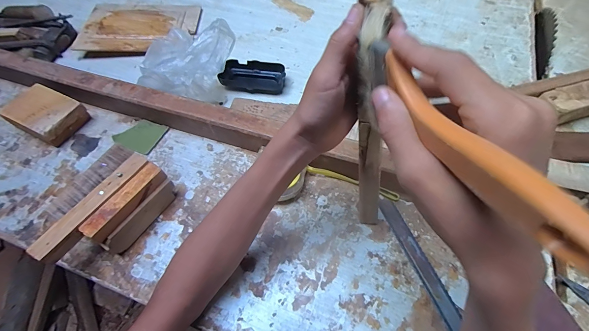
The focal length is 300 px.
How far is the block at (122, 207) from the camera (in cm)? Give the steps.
Edge pixels: (158, 167), (88, 237)
True size ≈ 12.0 cm
Apparent size = √((158 - 88)² + (237 - 167)²) = 99 px
Depth = focal length × true size / apparent size = 300 × 12.0 / 99 = 36.4 cm
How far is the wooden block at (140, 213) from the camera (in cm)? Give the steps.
Edge pixels: (109, 251), (174, 186)
True size ≈ 11.8 cm
Apparent size = √((174 - 109)² + (251 - 186)²) = 92 px
Depth = focal length × true size / apparent size = 300 × 11.8 / 92 = 38.5 cm
